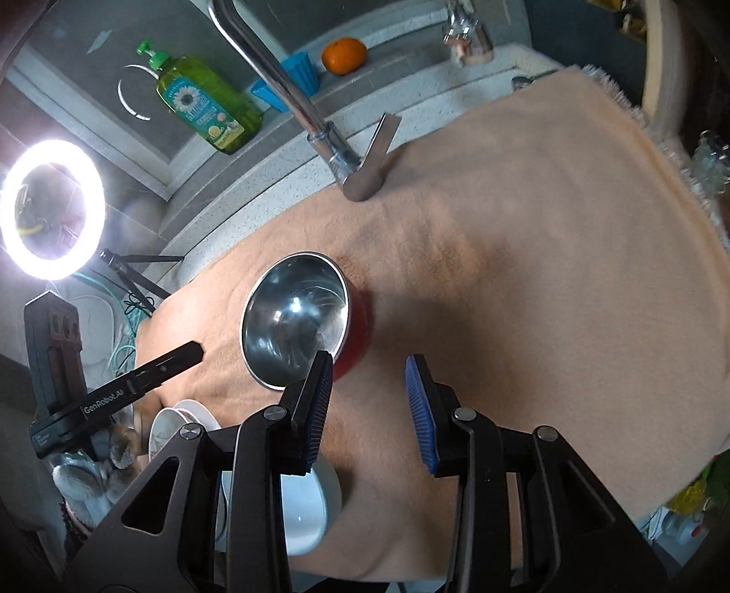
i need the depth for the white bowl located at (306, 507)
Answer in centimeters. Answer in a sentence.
Looking through the camera, the white bowl located at (306, 507) is about 18.2 centimetres away.
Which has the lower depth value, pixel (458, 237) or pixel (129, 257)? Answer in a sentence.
In this photo, of pixel (458, 237) and pixel (129, 257), the one closer to the camera is pixel (458, 237).
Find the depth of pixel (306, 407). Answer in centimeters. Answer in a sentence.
From the lens, pixel (306, 407) is about 8.4 centimetres away.
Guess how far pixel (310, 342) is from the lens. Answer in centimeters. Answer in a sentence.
Pixel (310, 342) appears at a camera distance of 24.4 centimetres.
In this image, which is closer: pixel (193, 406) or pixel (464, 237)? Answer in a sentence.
Between pixel (193, 406) and pixel (464, 237), the lens is nearest to pixel (464, 237).
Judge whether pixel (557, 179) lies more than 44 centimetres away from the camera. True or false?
False.
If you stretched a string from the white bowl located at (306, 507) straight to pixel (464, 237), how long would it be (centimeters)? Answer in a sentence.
The segment joining the white bowl located at (306, 507) and pixel (464, 237) has a length of 26.9 centimetres.
